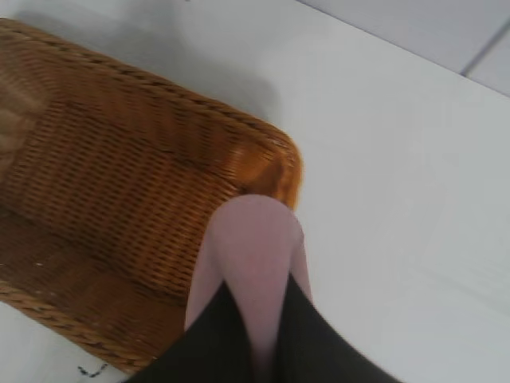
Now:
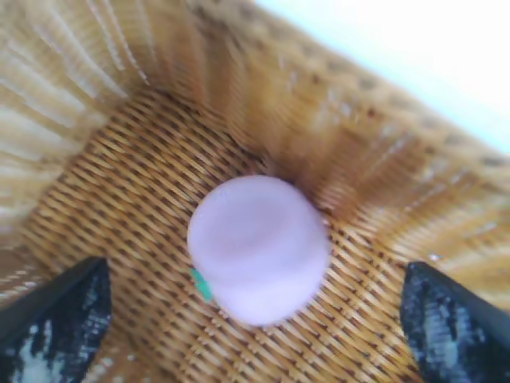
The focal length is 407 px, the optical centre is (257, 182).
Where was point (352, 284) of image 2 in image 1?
[188, 187]
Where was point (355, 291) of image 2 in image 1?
[190, 191]
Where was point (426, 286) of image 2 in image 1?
on the gripper
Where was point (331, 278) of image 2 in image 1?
[175, 186]
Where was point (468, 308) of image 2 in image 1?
on the gripper
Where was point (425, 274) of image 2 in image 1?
on the gripper
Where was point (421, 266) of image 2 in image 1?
on the gripper
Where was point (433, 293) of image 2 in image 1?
on the gripper
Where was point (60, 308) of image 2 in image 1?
on the gripper
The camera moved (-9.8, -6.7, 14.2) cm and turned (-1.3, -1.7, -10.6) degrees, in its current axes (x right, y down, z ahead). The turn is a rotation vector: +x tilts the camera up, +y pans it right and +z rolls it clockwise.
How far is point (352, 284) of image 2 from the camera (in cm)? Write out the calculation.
Match in image 1: (188, 187)
Lens distortion: small
Without the rotation = (188, 187) rotated by (1.3, 1.7, 10.6) degrees = (201, 166)
Disparity in x = 201 - 352 = -151 px
Pixels from centre = 201 - 257 = -56 px
Depth = (focal length · move right - pixels from centre · move ahead) / disparity = (407 · (-9.8) - (-56) · 14.2) / (-151) = (-3988.6 - (-795.2)) / (-151) = -3193.4 / (-151) = 21.1 cm
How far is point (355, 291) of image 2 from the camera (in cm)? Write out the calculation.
Match in image 1: (190, 191)
Lens distortion: small
Without the rotation = (190, 191) rotated by (1.3, 1.7, 10.6) degrees = (203, 170)
Disparity in x = 203 - 355 = -152 px
Pixels from centre = 203 - 257 = -54 px
Depth = (focal length · move right - pixels from centre · move ahead) / disparity = (407 · (-9.8) - (-54) · 14.2) / (-152) = (-3988.6 - (-766.8)) / (-152) = -3221.8 / (-152) = 21.2 cm
